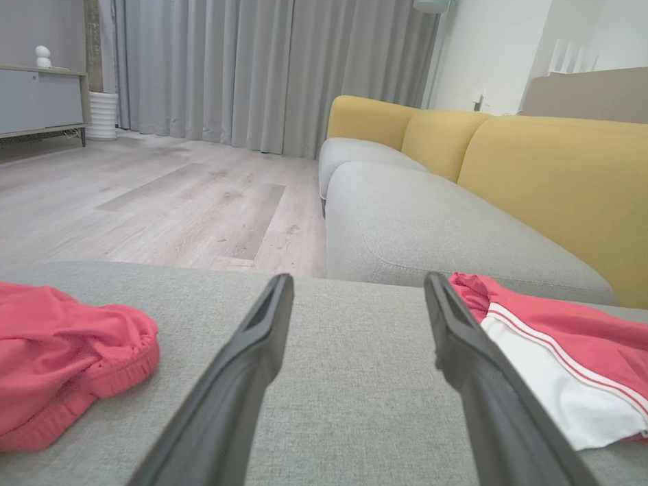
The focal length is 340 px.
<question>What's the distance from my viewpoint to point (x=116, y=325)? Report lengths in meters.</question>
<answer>0.23m</answer>
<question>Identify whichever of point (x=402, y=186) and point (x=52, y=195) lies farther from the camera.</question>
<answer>point (x=52, y=195)</answer>
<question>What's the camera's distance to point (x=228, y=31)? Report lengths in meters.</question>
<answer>3.27m</answer>
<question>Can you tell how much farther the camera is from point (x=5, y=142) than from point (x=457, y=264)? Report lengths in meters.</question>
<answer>1.73m</answer>
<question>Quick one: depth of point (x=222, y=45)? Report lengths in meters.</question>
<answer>3.32m</answer>
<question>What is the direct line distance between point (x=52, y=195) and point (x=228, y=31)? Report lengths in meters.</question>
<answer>2.47m</answer>
